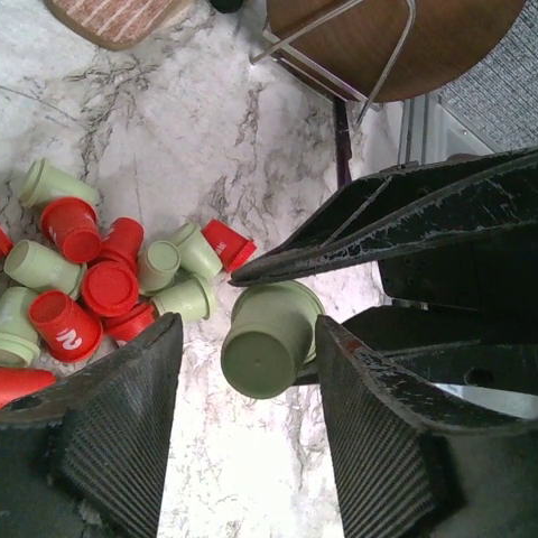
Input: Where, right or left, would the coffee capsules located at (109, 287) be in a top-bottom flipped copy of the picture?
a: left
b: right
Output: a
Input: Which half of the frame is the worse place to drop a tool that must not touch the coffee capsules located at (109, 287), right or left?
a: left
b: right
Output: a
